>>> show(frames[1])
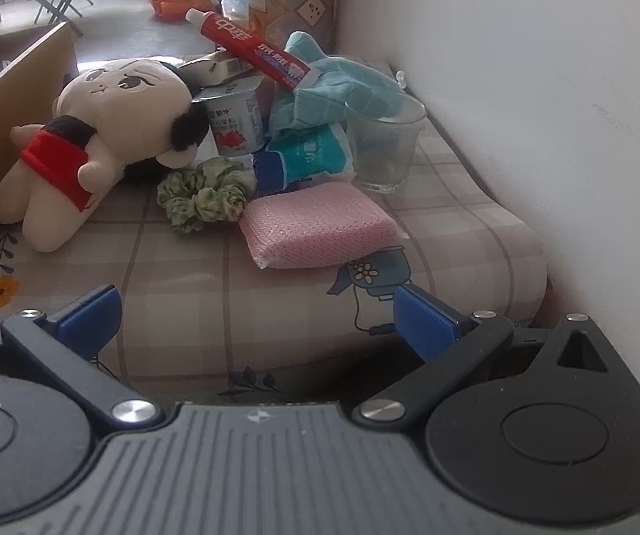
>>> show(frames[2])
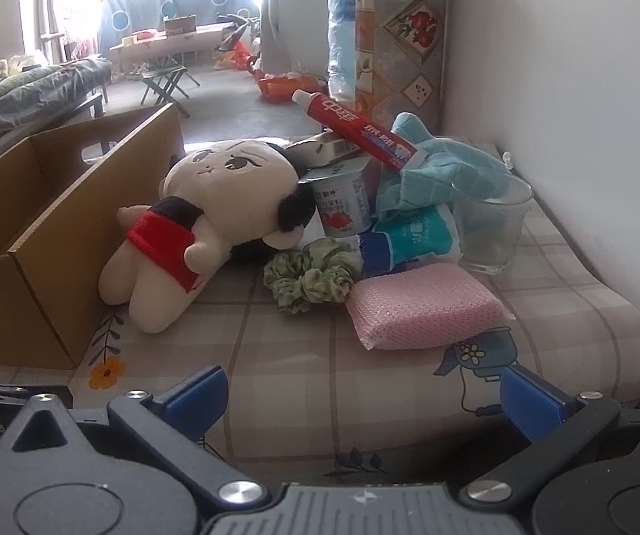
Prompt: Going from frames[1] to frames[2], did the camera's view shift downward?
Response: no

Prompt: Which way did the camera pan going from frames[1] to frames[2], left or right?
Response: left

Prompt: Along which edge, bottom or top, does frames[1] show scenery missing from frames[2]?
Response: bottom

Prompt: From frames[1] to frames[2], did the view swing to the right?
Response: no

